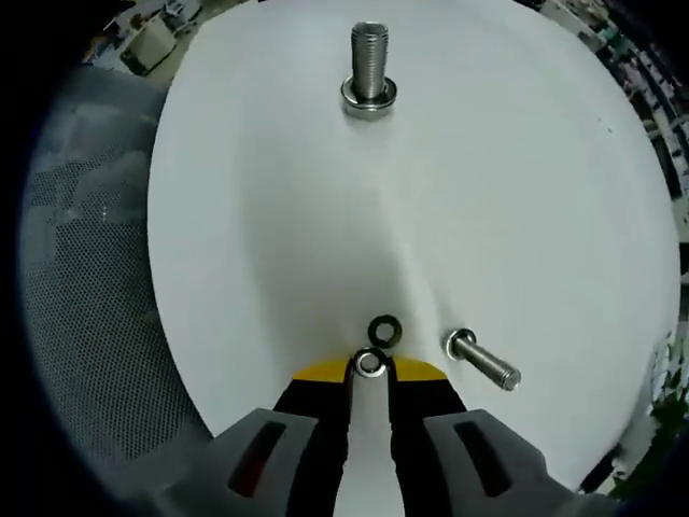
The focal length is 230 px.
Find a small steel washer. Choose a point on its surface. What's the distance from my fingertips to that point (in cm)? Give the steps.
Where the fingertips would meet: pixel (381, 351), depth: about 12.8 cm
Small steel washer: pixel (383, 320), depth: about 12.4 cm
Ahead = object depth - fingertip depth = 12.4 - 12.8 = -0.4 cm
Right of the fingertips: about 0.1 cm
Down from the fingertips: about -2.0 cm
Straight-line distance = sqrt(ahead^2 + right^2 + down^2) = sqrt((-0.4)^2 + 0.1^2 + (-2.0)^2) = 2.0 cm
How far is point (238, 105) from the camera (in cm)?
13.7
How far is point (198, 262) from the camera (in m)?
0.127
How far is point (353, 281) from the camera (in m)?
0.127
